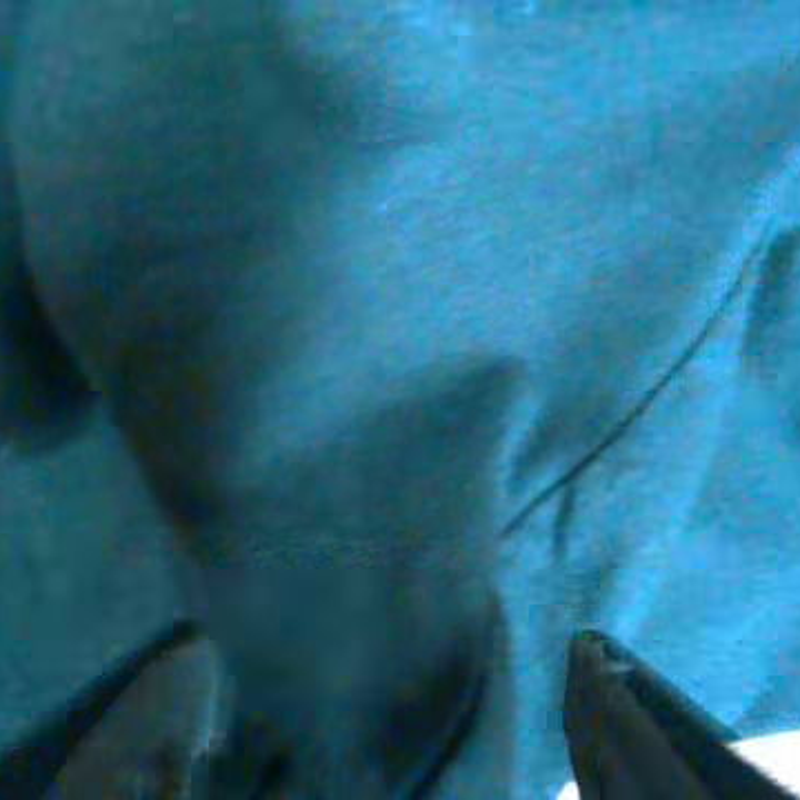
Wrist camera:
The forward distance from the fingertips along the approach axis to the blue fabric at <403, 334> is 1.8 in.
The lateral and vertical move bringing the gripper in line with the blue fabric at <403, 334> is 0.1 in right and 1.1 in up.
